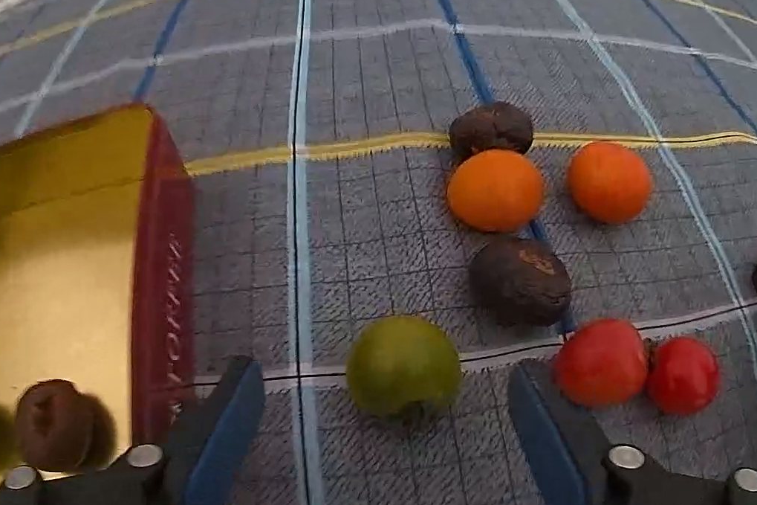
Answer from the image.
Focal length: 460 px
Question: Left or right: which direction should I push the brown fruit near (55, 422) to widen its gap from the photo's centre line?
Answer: left

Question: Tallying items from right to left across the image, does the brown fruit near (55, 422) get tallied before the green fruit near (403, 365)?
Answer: no

